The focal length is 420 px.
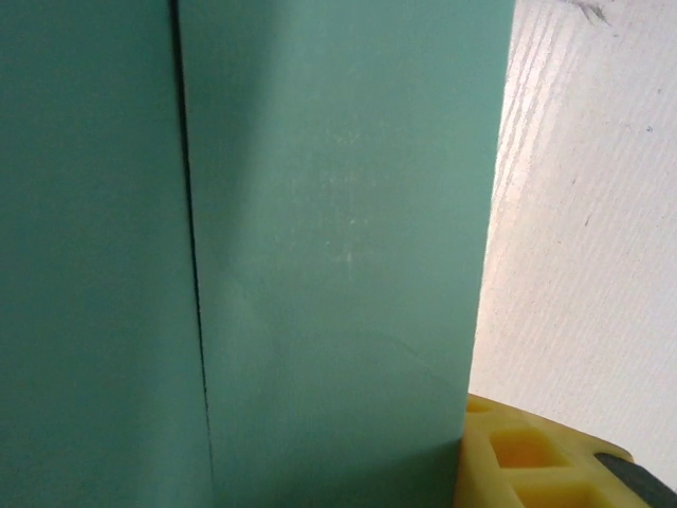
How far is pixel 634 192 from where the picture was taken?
0.545 feet

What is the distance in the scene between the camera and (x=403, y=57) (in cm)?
5.1

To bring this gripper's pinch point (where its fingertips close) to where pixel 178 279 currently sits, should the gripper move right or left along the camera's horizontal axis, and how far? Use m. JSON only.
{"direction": "left", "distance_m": 0.022}

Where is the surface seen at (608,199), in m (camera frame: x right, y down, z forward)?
(0.111, -0.022, 0.166)

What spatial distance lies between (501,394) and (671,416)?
92 mm

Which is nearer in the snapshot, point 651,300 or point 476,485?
point 476,485

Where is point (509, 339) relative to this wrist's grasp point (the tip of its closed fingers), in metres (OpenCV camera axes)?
(0.074, 0.002, 0.086)

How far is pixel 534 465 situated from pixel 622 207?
144 millimetres

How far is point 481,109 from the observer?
55 mm

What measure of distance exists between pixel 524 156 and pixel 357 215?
0.416 feet

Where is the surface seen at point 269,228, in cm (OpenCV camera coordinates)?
(-0.9, -0.3, 5.4)

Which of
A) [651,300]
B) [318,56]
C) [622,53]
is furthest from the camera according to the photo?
[651,300]

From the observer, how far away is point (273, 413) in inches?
2.40

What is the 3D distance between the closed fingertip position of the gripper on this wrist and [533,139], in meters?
0.124

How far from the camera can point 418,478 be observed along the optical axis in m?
0.068

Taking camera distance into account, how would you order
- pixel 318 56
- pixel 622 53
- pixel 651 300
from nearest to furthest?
1. pixel 318 56
2. pixel 622 53
3. pixel 651 300

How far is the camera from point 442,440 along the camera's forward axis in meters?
0.067

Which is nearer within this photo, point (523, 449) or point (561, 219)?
point (523, 449)

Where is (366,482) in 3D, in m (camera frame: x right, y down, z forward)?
(0.005, 0.036, 0.066)

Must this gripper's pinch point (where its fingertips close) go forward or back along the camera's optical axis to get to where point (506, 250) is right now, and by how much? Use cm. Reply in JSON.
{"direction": "forward", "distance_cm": 7.4}

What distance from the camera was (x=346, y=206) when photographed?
5.5cm

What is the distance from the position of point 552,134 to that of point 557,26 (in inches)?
1.45

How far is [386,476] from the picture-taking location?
0.218ft

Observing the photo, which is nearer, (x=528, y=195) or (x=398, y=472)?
(x=398, y=472)

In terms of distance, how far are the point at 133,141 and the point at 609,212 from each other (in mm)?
181

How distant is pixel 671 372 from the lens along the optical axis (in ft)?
0.635
